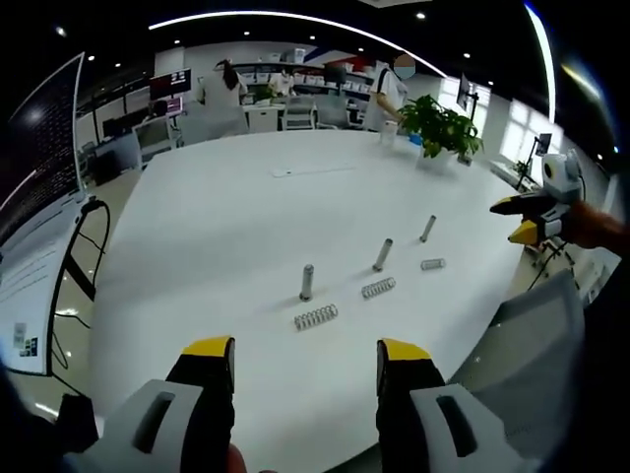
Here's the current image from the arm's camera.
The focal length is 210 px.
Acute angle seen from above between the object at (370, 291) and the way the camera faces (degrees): 62
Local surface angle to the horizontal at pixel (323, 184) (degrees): 0
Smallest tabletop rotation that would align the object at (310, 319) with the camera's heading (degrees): 58
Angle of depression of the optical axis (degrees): 39
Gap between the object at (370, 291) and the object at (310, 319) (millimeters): 46
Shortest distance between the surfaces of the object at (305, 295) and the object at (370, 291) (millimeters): 70
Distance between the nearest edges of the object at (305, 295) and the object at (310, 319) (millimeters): 18
